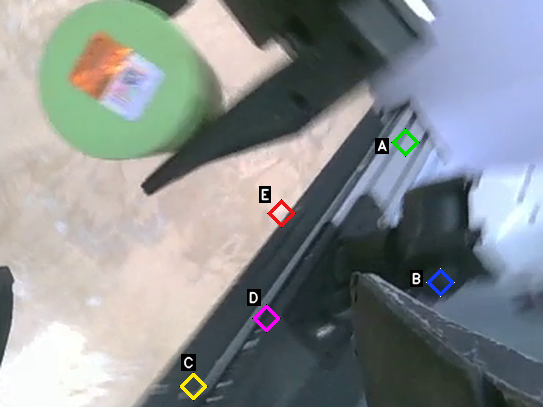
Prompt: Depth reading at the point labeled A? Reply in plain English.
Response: Maybe 735 mm.

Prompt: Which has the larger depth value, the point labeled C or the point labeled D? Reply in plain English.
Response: That would be the point labeled D.

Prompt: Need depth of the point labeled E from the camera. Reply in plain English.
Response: Roughly 539 mm from the viewpoint.

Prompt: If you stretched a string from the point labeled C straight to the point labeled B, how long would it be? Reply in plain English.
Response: Just about 206 mm.

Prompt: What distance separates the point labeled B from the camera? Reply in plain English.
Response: The depth is 469 mm.

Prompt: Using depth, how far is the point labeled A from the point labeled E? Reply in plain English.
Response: The distance is about 264 mm.

